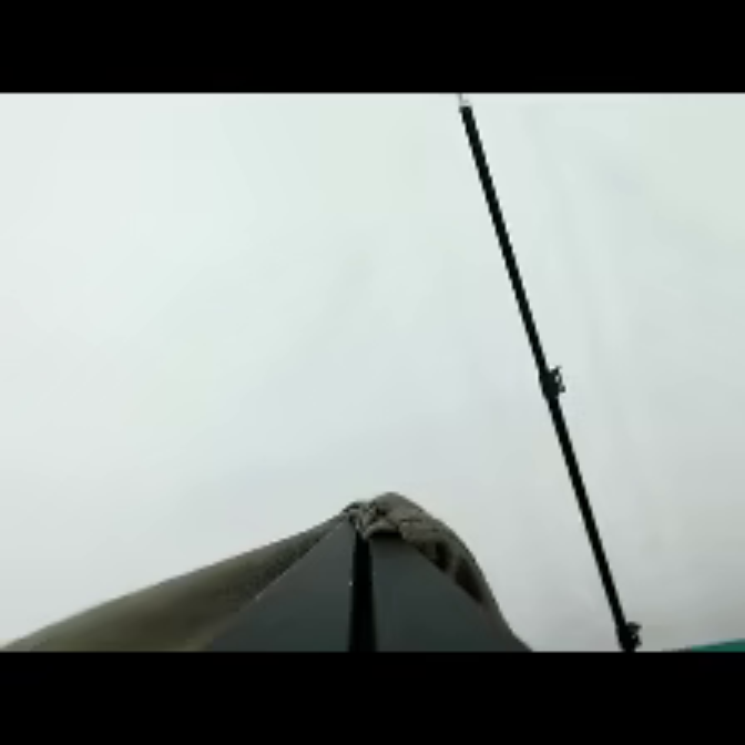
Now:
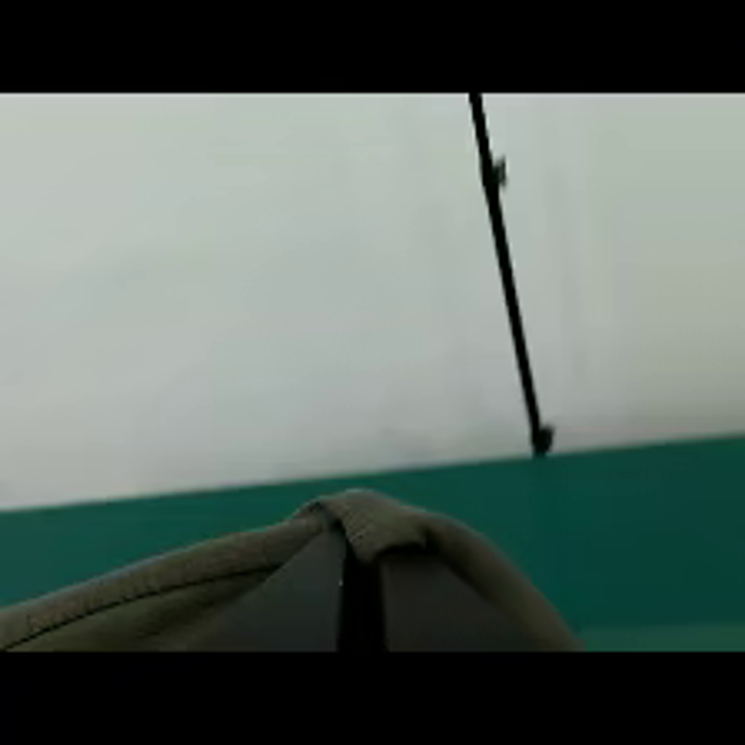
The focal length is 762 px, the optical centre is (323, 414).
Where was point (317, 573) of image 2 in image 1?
on the gripper
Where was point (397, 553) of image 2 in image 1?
on the gripper
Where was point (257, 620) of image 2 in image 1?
on the gripper
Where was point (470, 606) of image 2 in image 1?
on the gripper
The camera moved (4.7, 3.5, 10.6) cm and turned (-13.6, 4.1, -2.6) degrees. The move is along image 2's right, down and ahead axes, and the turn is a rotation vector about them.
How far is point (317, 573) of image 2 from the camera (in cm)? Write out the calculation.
In image 1: it moves with the camera, so can't triangulate
Depth ≈ 13.3 cm
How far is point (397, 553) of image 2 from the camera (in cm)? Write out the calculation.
In image 1: it moves with the camera, so can't triangulate
Depth ≈ 14.4 cm
